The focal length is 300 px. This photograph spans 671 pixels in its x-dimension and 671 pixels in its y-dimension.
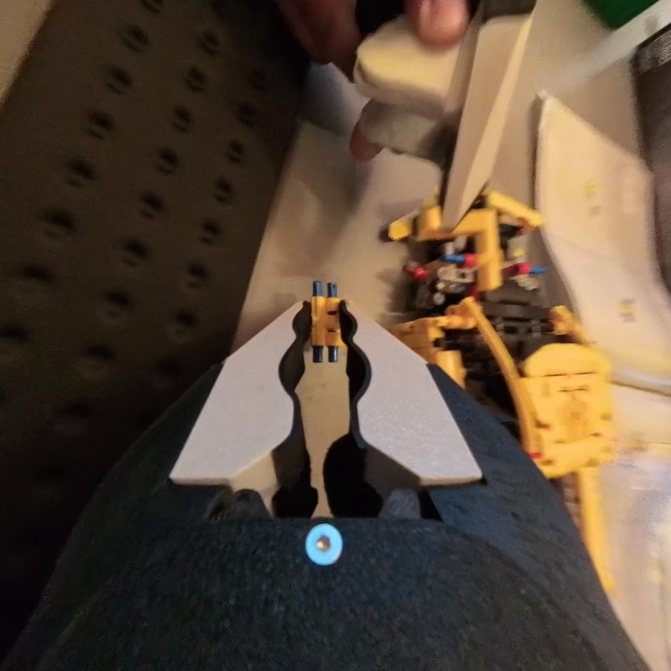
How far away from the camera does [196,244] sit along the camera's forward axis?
0.130 m

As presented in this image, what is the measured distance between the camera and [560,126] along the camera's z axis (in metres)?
0.292

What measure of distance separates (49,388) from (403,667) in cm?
12.7

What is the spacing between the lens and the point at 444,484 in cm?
6.3

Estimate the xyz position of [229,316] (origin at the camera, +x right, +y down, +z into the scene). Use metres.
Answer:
(-0.050, -0.009, 0.140)

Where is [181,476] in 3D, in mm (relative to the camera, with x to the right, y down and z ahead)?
(-33, 30, 63)

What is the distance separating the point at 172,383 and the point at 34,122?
4.10 inches

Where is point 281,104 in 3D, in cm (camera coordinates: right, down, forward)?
(-2.9, -12.1, 15.8)

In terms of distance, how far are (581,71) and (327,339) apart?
427 mm

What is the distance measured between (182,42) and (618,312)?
1.120ft

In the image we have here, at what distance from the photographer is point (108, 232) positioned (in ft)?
0.371

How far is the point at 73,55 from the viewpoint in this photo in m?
0.111

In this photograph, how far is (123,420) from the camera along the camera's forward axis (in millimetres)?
112

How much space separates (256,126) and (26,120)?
86 mm

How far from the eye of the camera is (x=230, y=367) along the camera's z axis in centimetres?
9.3

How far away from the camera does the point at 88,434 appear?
0.348 feet

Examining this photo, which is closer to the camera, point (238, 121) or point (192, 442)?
point (192, 442)

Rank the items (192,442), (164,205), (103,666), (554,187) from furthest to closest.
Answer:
(554,187) → (164,205) → (192,442) → (103,666)

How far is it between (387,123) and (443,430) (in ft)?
0.477

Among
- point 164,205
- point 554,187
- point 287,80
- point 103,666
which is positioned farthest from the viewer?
point 554,187

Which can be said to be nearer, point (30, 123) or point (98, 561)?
point (98, 561)

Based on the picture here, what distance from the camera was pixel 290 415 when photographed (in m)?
0.077
